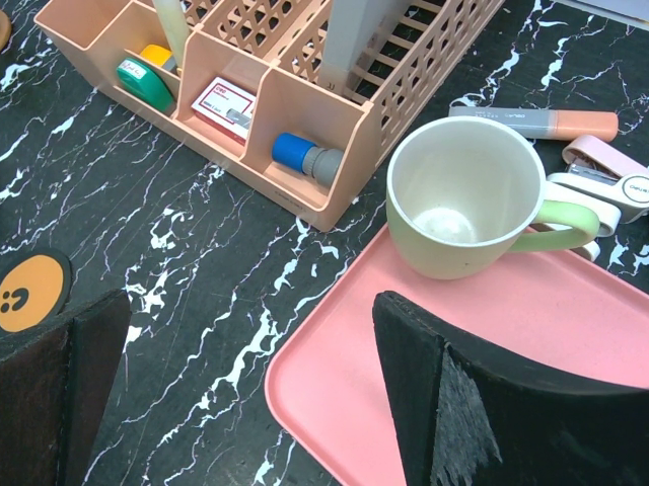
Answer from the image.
<question>Name the horizontal direction in the image that the matte pink rectangular tray at (544, 304) should be moved to align with the gripper.</question>
<answer>left</answer>
<question>Which direction on screen, down or up, brings the matte pink rectangular tray at (544, 304) to the orange desk organizer at (257, 37)?</question>
<answer>up</answer>
<question>Compared to the matte pink rectangular tray at (544, 304), does the orange desk organizer at (257, 37) lie to the left or the right in this wrist-camera image?</question>
<answer>left</answer>
